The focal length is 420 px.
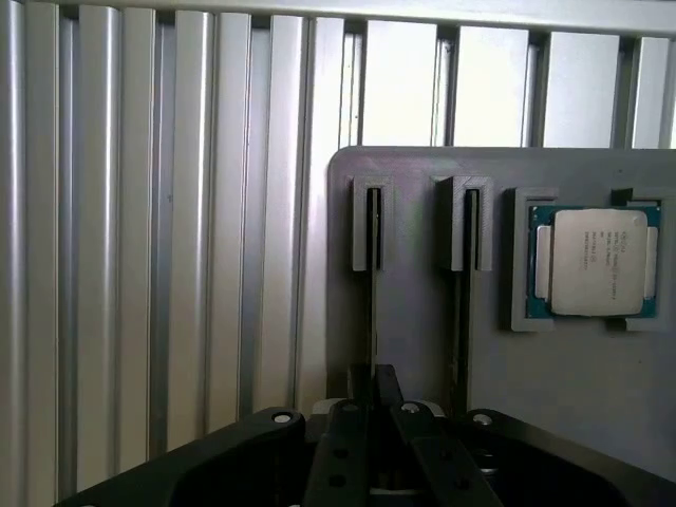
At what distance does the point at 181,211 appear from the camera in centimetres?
18.0

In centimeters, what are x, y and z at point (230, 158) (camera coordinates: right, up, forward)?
(-4.6, 4.3, 17.9)

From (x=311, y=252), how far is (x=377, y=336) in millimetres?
46

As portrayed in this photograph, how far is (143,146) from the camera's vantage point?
0.18 meters

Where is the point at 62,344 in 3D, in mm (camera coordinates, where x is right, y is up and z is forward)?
(-122, -38, 183)

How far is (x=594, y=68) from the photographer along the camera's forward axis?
0.18 metres

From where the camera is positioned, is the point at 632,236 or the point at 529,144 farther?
the point at 529,144

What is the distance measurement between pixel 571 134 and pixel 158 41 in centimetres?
18.4

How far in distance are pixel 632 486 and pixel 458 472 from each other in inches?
1.20

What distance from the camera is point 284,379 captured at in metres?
0.18

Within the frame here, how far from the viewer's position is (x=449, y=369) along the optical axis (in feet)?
0.58

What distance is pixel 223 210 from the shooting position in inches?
7.10

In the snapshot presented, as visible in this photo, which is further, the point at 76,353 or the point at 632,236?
the point at 76,353

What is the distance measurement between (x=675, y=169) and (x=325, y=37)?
159mm

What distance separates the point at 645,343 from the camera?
7.06 inches

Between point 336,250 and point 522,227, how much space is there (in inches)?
2.98

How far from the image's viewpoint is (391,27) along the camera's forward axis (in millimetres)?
176

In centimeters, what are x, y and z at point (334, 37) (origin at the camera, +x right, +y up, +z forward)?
(-0.1, 9.4, 17.6)

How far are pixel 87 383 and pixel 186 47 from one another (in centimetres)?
15.3

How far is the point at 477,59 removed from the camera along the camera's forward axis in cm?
17.8
